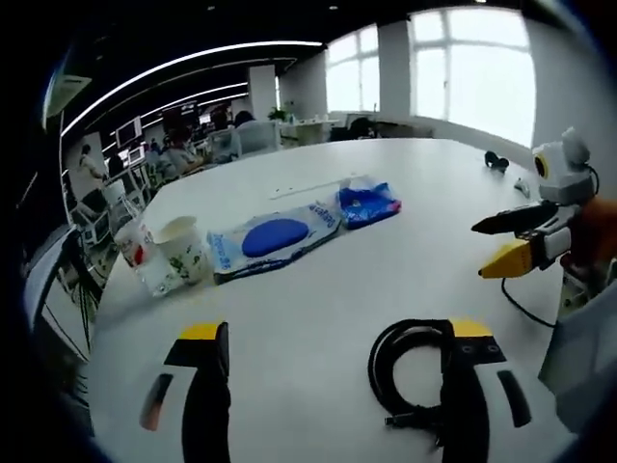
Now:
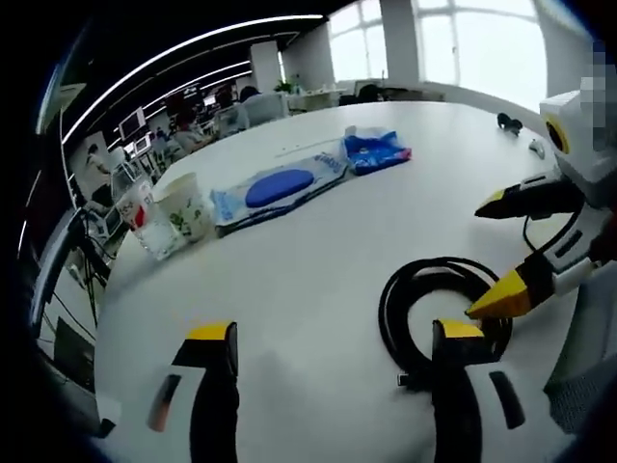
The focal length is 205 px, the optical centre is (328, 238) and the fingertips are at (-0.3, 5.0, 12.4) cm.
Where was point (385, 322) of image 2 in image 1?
[374, 371]
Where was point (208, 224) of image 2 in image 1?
[207, 269]
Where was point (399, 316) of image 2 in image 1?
[386, 368]
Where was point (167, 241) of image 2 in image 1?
[164, 279]
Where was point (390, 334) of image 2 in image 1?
[377, 381]
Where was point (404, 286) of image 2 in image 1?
[392, 343]
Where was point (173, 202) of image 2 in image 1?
[173, 246]
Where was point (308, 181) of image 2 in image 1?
[304, 234]
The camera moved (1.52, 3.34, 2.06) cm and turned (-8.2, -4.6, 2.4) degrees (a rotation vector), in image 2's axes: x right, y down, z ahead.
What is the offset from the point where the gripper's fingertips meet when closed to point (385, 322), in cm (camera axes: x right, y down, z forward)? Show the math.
Same point in image 1: (374, 371)
Lens distortion: too large to triangulate
Estimated depth ~ 13.7 cm
Right of the camera ~ 4.2 cm
Down from the camera ~ 6.1 cm
From the fingertips = (right, down, depth) - fingertips = (4.2, 6.1, 13.7) - (-0.3, 5.0, 12.4) = (4.5, 1.1, 1.3) cm
If I closed now, would that point be between the fingertips? maybe
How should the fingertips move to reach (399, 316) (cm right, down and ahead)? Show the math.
Same point in image 1: (386, 368)
Lens distortion: too large to triangulate
Estimated depth ~ 13.9 cm
Right of the camera ~ 5.3 cm
Down from the camera ~ 5.9 cm
From the fingertips = (right, down, depth) - fingertips = (5.3, 5.9, 13.9) - (-0.3, 5.0, 12.4) = (5.6, 0.9, 1.5) cm
If I closed now, would that point be between the fingertips? no
